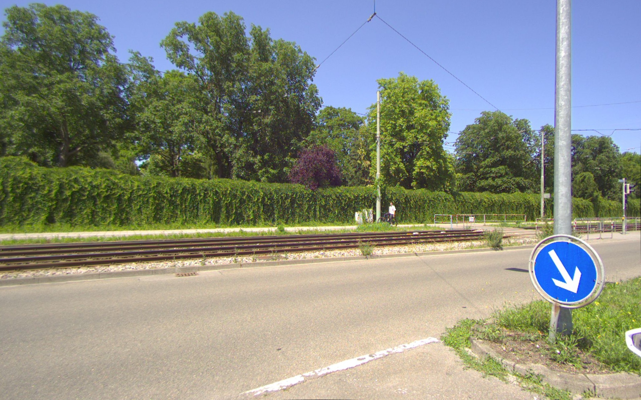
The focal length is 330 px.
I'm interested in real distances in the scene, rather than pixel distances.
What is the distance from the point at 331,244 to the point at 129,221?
40.3 ft

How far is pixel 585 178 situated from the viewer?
157 ft

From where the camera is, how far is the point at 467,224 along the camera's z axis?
83.9ft

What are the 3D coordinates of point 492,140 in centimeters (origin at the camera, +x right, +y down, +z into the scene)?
(2296, -802, 4436)

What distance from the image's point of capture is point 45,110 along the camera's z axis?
18590 mm

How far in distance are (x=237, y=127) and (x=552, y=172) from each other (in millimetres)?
44606

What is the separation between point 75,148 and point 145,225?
470 inches

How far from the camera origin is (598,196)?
4991cm

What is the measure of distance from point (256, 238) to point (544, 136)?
138 feet

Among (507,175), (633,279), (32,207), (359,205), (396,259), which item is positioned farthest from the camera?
(507,175)

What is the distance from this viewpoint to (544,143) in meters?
39.6

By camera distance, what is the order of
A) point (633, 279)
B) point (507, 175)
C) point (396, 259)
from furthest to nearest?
point (507, 175) → point (396, 259) → point (633, 279)

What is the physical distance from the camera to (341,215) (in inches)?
1001

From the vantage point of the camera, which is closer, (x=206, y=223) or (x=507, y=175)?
(x=206, y=223)

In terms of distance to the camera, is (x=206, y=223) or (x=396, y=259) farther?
(x=206, y=223)

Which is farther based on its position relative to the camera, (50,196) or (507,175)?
(507,175)

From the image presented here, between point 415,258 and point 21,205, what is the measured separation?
59.5ft

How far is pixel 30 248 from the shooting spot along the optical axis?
1118 cm

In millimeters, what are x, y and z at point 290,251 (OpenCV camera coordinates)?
(-1032, 1497, 10376)

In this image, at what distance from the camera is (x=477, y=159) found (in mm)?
51231

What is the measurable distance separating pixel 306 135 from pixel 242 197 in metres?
9.13

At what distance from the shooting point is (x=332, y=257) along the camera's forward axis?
952cm

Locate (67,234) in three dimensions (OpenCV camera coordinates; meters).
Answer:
(-10.78, 1.30, 13.89)
